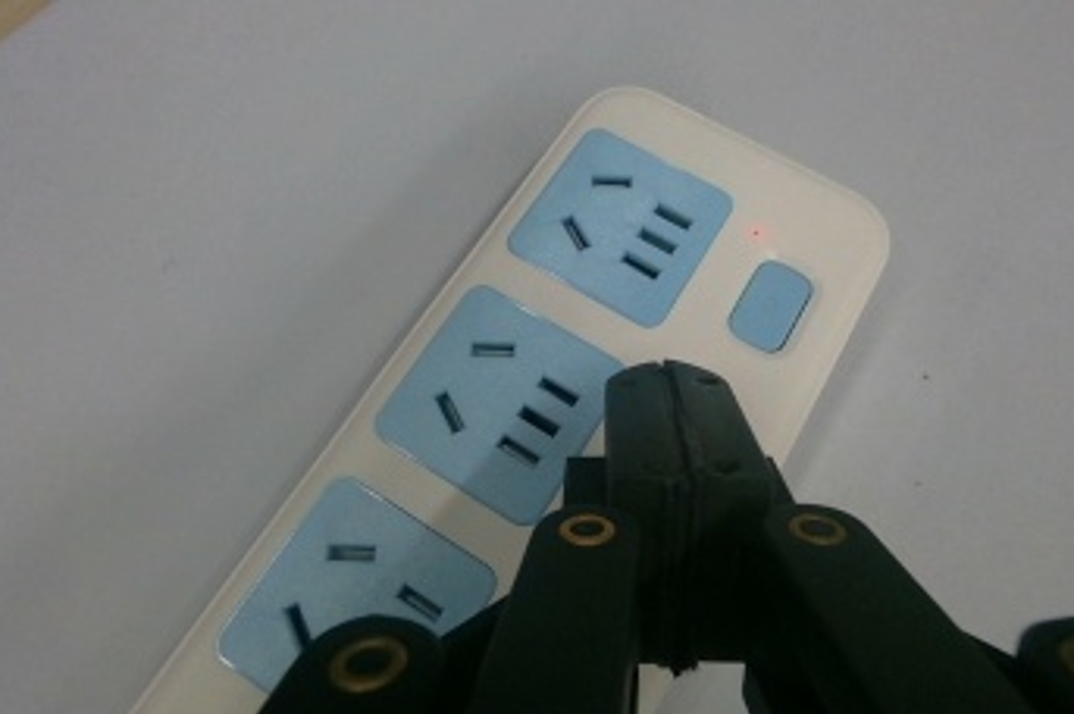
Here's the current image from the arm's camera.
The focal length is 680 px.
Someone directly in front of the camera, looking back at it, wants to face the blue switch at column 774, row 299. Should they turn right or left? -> left
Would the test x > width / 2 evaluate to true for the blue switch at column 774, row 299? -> yes
